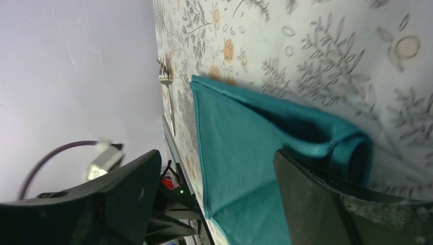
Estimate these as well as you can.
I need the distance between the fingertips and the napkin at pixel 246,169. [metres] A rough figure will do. 0.07
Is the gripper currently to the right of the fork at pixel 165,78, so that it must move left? yes
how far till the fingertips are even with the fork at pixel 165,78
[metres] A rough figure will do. 0.30
